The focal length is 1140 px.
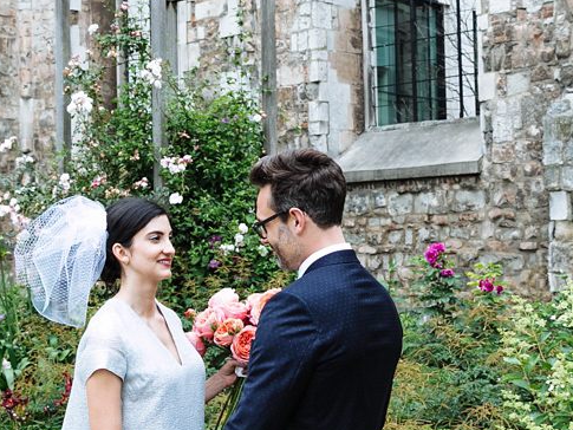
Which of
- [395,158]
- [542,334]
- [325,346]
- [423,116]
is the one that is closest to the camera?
[325,346]

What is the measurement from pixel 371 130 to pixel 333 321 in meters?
8.95

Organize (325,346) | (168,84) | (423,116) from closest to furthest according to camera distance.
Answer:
1. (325,346)
2. (168,84)
3. (423,116)

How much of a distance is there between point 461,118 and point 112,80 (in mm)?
4340

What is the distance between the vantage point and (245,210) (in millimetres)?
7147

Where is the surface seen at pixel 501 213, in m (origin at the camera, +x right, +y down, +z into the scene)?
(1.73, -0.02, 9.27)

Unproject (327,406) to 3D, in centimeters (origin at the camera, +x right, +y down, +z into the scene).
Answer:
(8, 35, 210)

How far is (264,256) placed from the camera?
270 inches

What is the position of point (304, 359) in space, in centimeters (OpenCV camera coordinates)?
(3, 26, 206)

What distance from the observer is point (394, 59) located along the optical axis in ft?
48.1

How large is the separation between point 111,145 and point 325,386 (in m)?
5.43

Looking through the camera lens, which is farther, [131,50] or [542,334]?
[131,50]

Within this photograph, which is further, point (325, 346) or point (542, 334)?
point (542, 334)

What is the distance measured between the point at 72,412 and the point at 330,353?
779mm

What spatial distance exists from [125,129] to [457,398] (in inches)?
133

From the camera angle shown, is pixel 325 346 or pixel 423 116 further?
pixel 423 116

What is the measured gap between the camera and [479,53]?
9.81 meters

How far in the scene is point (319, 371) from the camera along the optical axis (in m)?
2.08

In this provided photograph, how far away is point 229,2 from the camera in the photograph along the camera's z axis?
11.4 metres

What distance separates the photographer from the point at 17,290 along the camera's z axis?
263 inches

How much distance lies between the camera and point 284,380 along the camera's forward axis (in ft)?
6.74

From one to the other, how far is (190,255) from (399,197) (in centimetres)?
348

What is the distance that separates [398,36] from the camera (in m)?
15.0
